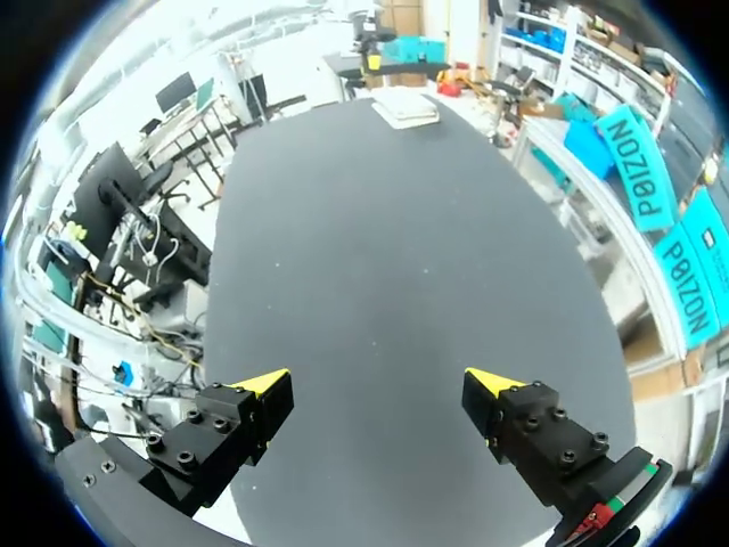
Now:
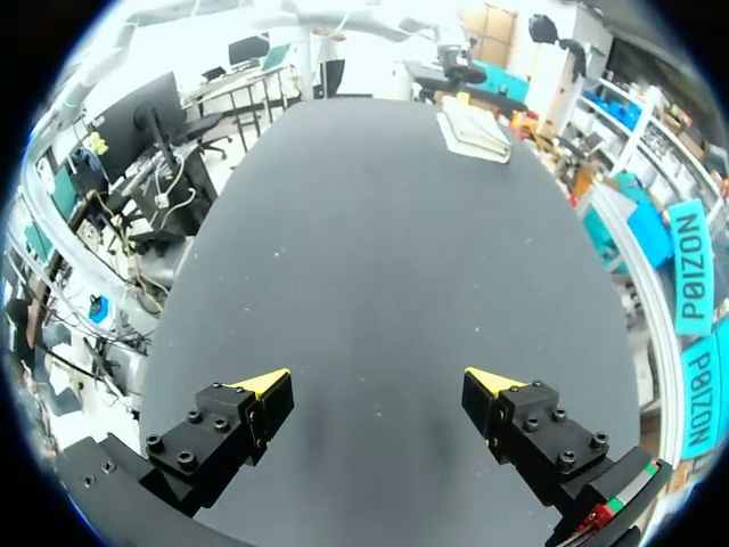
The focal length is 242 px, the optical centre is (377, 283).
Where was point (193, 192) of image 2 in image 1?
[175, 241]
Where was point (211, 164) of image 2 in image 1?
[179, 210]
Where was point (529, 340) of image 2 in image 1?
[468, 264]
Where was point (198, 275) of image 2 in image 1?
[224, 296]
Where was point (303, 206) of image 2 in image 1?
[282, 224]
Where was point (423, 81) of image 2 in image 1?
[346, 74]
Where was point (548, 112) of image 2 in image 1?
[476, 58]
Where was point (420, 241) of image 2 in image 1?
[370, 220]
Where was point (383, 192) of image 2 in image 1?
[335, 194]
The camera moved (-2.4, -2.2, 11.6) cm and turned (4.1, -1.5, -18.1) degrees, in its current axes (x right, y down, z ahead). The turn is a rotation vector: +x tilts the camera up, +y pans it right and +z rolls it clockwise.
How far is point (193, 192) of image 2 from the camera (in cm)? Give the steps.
Match in image 1: (175, 241)
Lens distortion: too large to triangulate
Depth: about 89.9 cm
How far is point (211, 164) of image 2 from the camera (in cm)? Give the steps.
Match in image 1: (179, 210)
Lens distortion: too large to triangulate
Depth: about 168.0 cm
